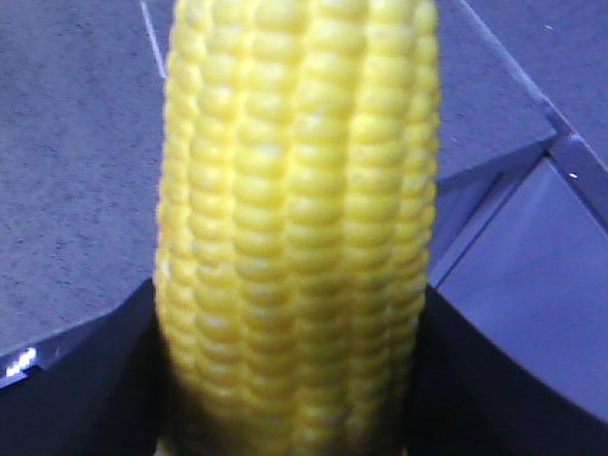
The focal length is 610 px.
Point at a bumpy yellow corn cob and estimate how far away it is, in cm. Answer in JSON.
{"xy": [302, 115], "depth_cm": 8.6}
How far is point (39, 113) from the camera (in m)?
0.49
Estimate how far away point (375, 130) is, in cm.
8.8
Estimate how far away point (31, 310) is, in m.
0.41
